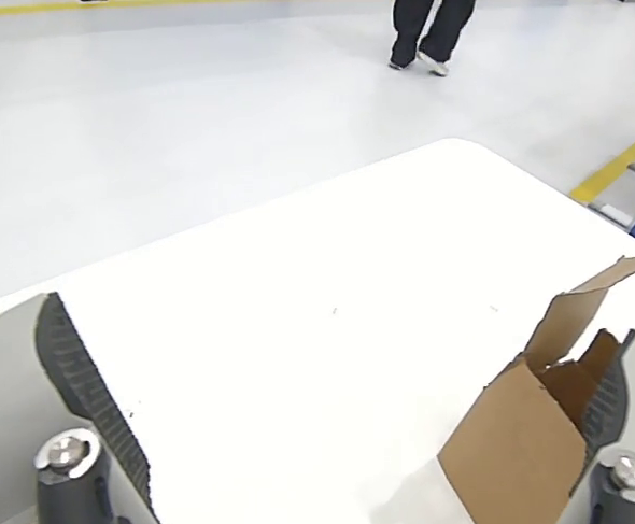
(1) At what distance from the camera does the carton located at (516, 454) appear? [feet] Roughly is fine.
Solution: 1 foot
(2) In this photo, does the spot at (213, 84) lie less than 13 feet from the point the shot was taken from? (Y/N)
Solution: Y
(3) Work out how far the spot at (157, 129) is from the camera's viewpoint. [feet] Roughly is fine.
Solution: 6 feet
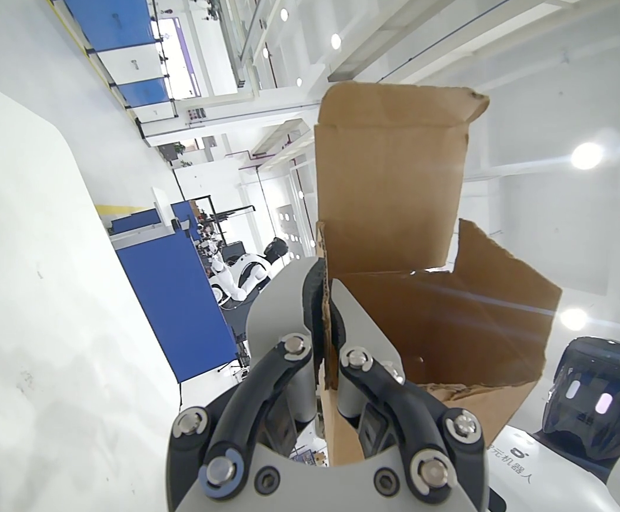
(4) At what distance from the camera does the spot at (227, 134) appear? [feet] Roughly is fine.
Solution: 24 feet
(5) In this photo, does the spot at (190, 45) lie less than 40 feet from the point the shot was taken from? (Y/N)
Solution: Y
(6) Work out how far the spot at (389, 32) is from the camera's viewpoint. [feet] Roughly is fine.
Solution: 15 feet
